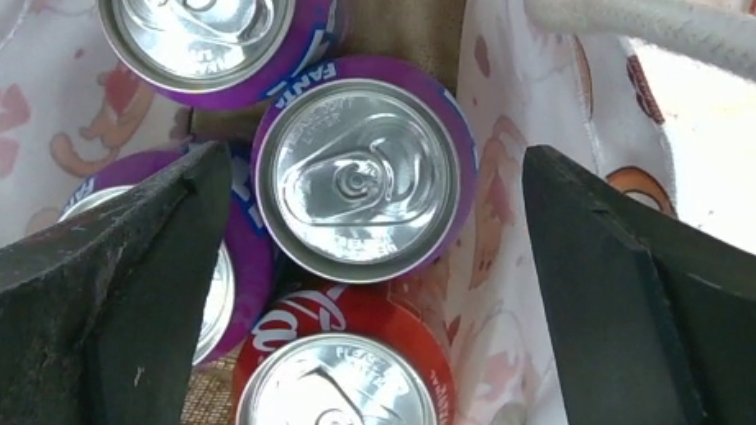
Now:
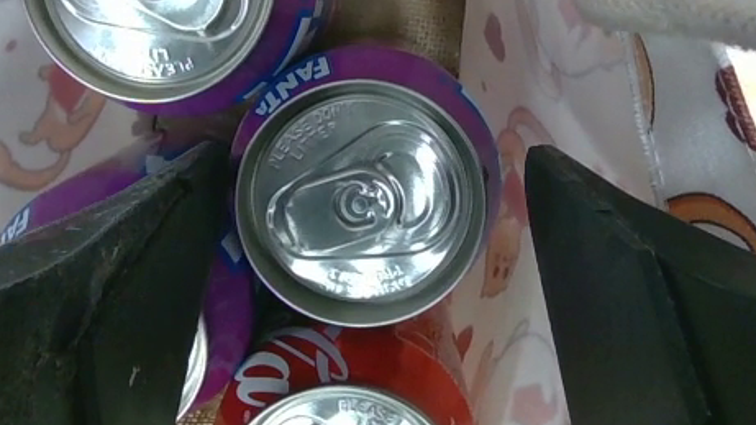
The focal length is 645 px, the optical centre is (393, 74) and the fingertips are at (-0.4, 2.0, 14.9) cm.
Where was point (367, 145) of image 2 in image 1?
[363, 132]
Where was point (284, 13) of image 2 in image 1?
[302, 26]
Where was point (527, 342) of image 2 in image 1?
[500, 318]
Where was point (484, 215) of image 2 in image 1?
[459, 194]
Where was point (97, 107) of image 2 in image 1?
[143, 111]
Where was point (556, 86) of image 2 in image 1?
[527, 92]
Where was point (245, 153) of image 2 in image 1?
[264, 138]
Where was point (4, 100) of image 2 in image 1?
[70, 99]
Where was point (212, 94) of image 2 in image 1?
[241, 88]
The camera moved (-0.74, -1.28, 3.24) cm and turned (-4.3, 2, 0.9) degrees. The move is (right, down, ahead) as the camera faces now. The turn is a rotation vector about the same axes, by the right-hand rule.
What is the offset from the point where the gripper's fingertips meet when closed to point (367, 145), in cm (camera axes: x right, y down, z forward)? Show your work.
In image 1: (363, 132)
Lens distortion: small
Corrected for the turn = (363, 132) rotated by (4.3, -2, -0.9) degrees = (341, 84)
Parallax in y = 84 − 145 = -61 px
Pixels from centre = 84 − 74 = 10 px
Depth = (focal length × move down − pixels from centre × move ahead) ÷ parallax = (645 × (-1.28) − 10 × 3.24) ÷ (-61) = (-825.6 − 32.4) ÷ (-61) = -858 ÷ (-61) = 14.1 cm
Right of the camera = (x − centre x) × depth ÷ focal length = (367 − 393) × 14.1 ÷ 645 = -0.6 cm
Down from the camera = (y − centre y) × depth ÷ focal length = (145 − 74) × 14.1 ÷ 645 = 1.6 cm
Offset = (right, down, depth) − fingertips = (-0.6, 1.6, 14.1) − (-0.4, 2.0, 14.9) = (-0.2, -0.4, -0.8) cm
Would the fingertips close on that exact spot? yes
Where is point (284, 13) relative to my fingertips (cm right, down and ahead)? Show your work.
In image 1: (302, 26)
Lens distortion: small
Corrected for the turn = (302, 26) rotated by (4.3, -2, -0.9) degrees = (277, -22)
Parallax in y = -22 − 13 = -35 px
Pixels from centre = -22 − 74 = -96 px
Depth = (focal length × move down − pixels from centre × move ahead) ÷ parallax = (645 × (-1.28) − (-96) × 3.24) ÷ (-35) = (-825.6 − (-311.04)) ÷ (-35) = -514.56 ÷ (-35) = 14.7 cm
Right of the camera = (x − centre x) × depth ÷ focal length = (284 − 393) × 14.7 ÷ 645 = -2.5 cm
Down from the camera = (y − centre y) × depth ÷ focal length = (13 − 74) × 14.7 ÷ 645 = -1.4 cm
Offset = (right, down, depth) − fingertips = (-2.5, -1.4, 14.7) − (-0.4, 2.0, 14.9) = (-2.1, -3.4, -0.2) cm
Would the fingertips close on that exact spot? no
